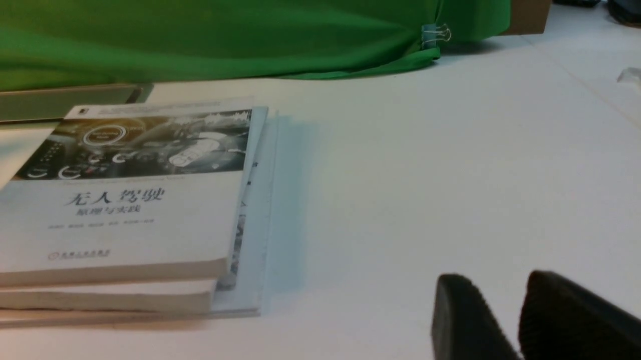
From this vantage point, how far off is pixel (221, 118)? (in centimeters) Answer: ~36.1 centimeters.
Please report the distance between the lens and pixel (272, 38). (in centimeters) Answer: ~49.4 centimeters.
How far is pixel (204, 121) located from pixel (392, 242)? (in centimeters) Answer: ~17.9 centimeters.
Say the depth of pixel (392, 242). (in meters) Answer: ~0.289 meters.
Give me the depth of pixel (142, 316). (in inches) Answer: ~9.7 inches.
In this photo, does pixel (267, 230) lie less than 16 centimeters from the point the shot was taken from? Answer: No.
